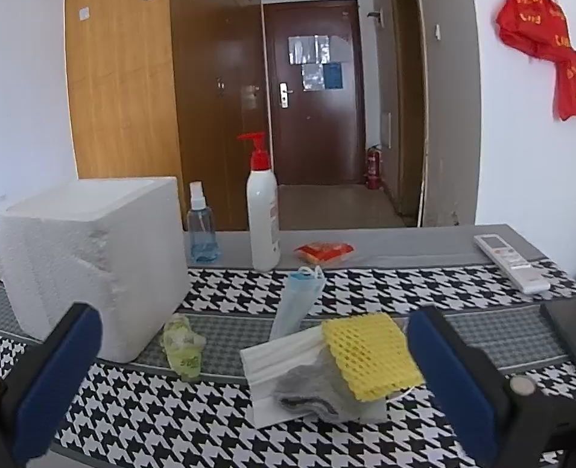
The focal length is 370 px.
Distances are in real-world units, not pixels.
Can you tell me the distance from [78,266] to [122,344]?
8.9cm

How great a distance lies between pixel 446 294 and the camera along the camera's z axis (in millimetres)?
450

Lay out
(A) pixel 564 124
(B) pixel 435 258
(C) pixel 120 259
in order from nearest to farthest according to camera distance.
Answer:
(C) pixel 120 259
(B) pixel 435 258
(A) pixel 564 124

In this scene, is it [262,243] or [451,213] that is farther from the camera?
[451,213]

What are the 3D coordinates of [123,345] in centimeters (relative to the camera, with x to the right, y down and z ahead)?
(-16.0, 11.5, 33.1)

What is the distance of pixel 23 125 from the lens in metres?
1.197

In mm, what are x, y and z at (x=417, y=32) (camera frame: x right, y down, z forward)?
(1024, -1490, 2387)

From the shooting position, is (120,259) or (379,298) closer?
(120,259)

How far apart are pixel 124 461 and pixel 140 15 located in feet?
5.407

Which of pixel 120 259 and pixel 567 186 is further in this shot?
pixel 567 186

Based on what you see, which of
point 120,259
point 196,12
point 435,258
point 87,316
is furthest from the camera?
point 196,12

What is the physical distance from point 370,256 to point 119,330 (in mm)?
386

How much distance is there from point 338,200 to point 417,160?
949 mm

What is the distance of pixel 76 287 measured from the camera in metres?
0.311

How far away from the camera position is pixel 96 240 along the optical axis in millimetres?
291

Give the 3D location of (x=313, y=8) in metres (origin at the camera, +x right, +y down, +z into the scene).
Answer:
(0.316, -2.355, 3.379)

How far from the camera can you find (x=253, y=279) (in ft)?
1.718

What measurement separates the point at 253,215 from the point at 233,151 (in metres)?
2.028

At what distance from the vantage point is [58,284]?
31.5cm

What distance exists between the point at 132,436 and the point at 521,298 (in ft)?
1.537

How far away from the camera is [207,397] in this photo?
0.306 metres

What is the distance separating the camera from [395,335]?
323 millimetres

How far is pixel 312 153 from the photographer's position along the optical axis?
3937mm
